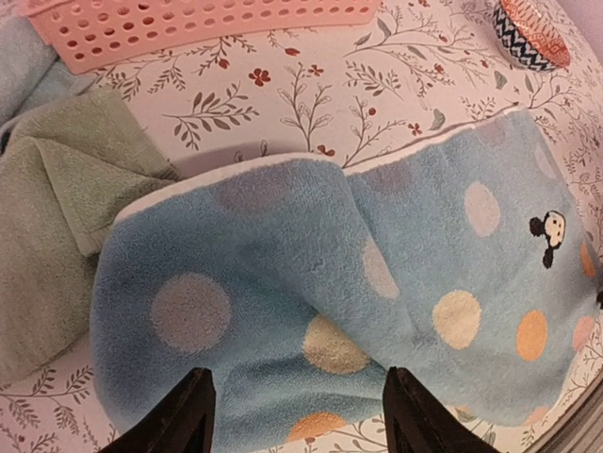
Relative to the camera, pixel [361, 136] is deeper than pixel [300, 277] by seven centimetres.
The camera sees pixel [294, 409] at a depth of seventeen centimetres.
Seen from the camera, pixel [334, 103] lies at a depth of twenty-three centimetres.
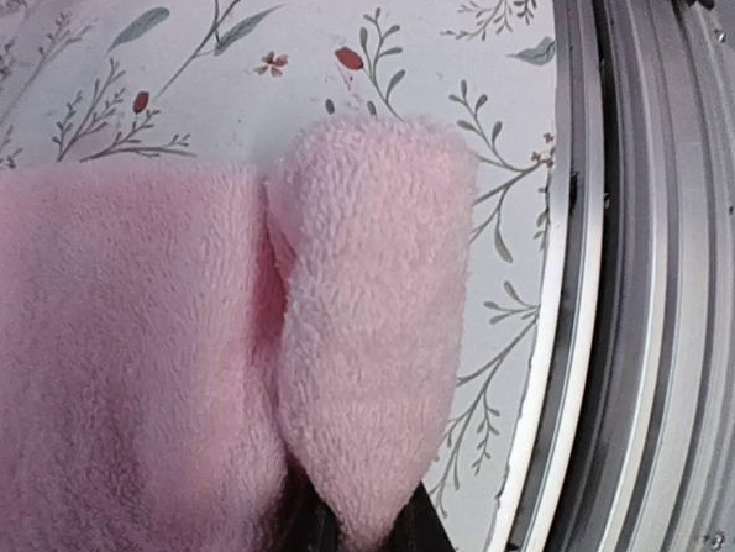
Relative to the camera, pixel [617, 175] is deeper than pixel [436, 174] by seven centimetres.
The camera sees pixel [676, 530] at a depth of twelve centimetres.
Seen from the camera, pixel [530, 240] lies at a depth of thirteen centimetres.
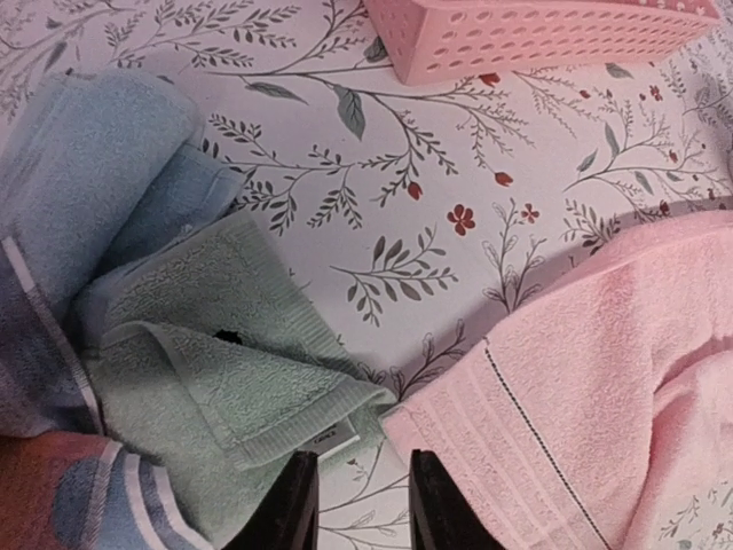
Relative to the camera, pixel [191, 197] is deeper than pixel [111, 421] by five centimetres.
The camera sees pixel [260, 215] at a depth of twenty-one centimetres.
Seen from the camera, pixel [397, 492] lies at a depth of nineteen centimetres.
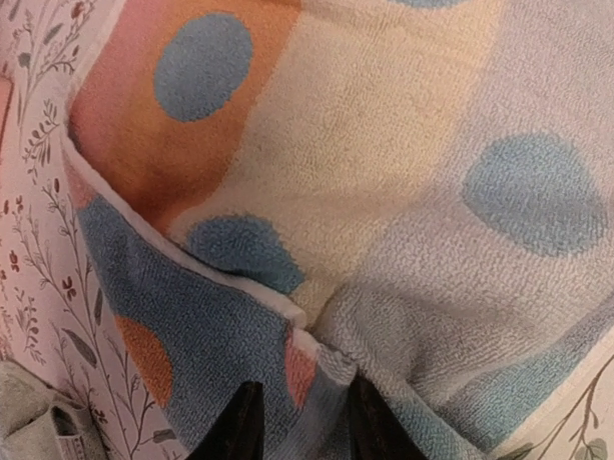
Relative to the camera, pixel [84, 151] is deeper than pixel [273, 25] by three centimetres.
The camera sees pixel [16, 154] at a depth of seventeen centimetres.
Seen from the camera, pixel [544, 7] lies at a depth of eight centimetres.
